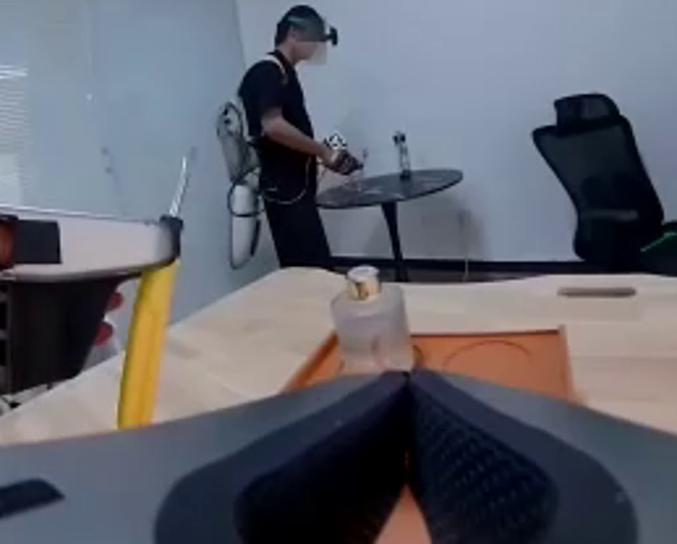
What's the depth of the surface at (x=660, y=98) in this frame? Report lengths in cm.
The camera is 135.7cm from the surface at (x=660, y=98).
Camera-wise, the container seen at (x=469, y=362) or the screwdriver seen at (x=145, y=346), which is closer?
It looks like the screwdriver is nearer.
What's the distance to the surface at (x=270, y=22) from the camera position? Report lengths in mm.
2483mm.
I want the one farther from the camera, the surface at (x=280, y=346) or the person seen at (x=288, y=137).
The farther one is the person seen at (x=288, y=137).
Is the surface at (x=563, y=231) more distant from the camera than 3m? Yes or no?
no
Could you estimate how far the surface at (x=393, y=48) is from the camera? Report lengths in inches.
Roughly 81.1in from the viewpoint.
